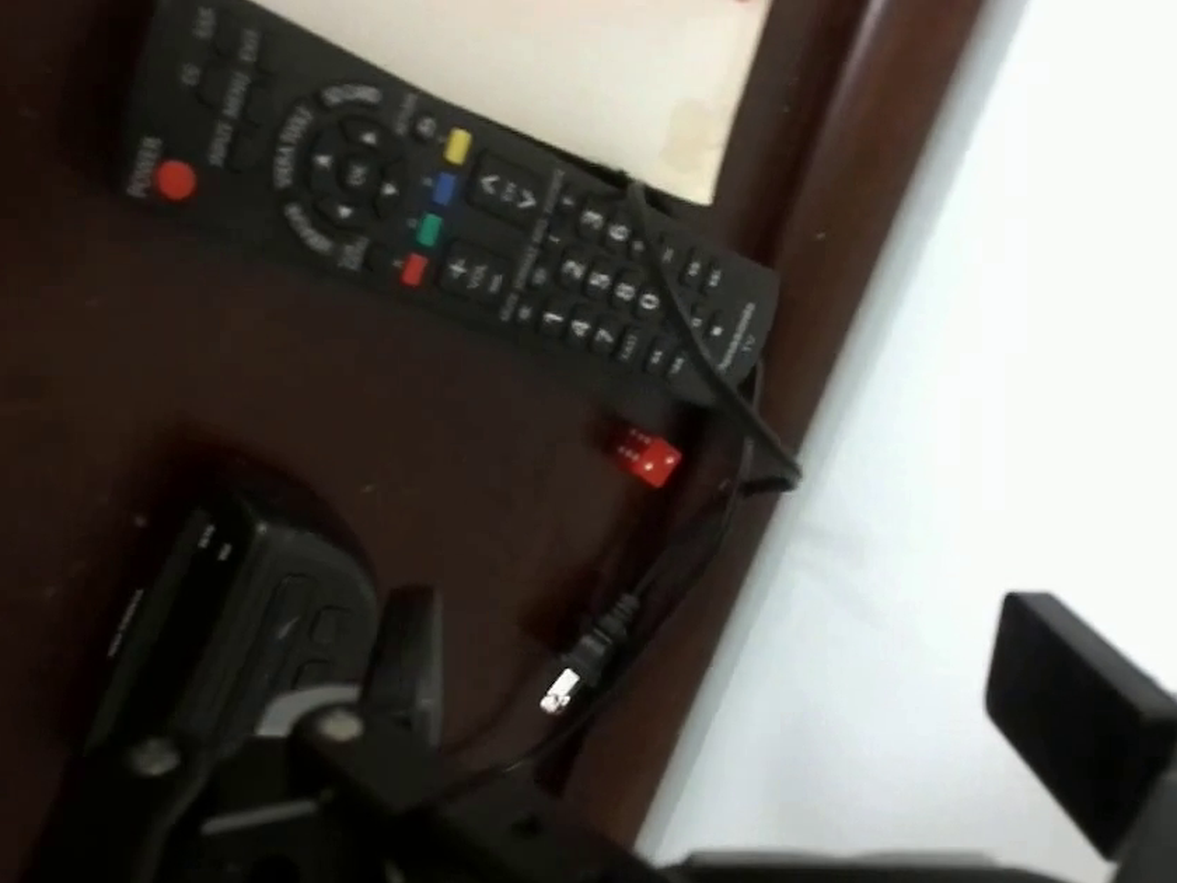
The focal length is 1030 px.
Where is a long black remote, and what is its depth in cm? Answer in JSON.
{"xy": [308, 157], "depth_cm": 23.8}
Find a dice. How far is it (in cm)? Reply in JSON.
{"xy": [645, 452], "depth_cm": 36.7}
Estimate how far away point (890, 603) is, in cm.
39.5
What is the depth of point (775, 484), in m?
0.35
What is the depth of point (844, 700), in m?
0.41
